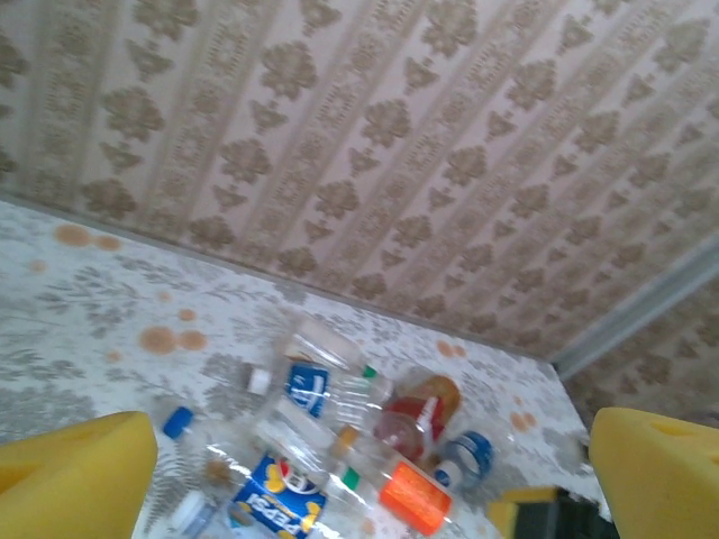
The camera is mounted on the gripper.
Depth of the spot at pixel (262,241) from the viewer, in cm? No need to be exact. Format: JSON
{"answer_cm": 68}
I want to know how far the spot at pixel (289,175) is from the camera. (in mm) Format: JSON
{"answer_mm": 610}
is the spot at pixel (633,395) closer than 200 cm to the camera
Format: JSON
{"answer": true}
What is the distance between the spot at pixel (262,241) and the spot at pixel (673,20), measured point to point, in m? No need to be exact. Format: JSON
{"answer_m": 0.62}
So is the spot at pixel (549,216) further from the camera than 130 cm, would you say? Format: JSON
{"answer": false}
